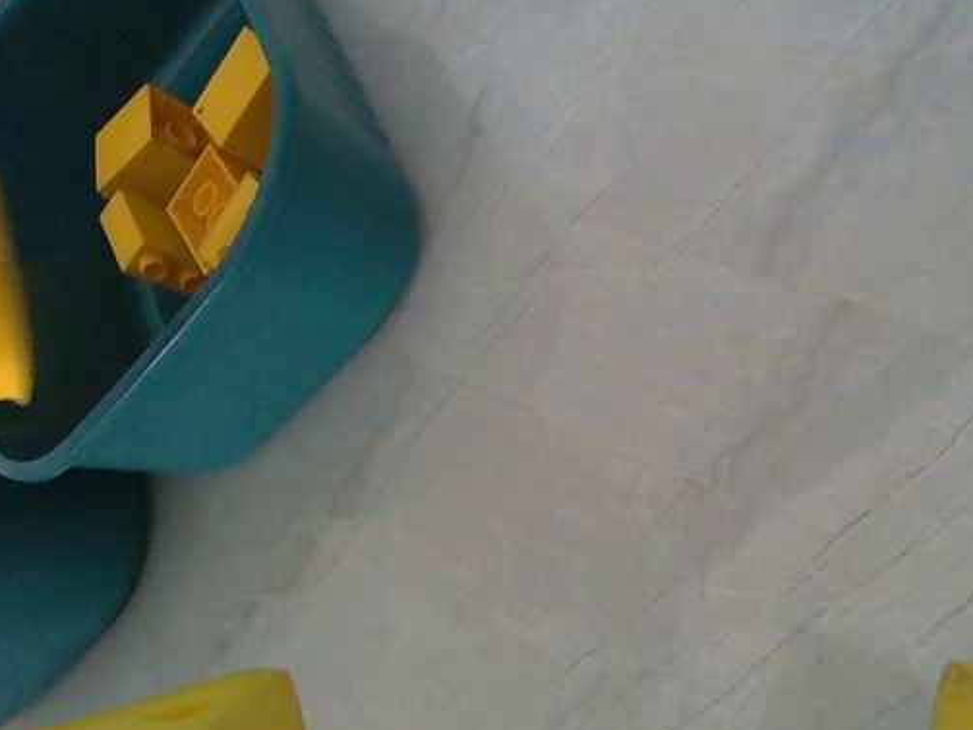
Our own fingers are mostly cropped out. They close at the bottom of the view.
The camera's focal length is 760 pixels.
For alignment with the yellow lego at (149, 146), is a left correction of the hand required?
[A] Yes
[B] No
A
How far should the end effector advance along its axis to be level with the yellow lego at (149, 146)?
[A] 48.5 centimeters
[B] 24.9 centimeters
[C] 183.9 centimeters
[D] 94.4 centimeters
B
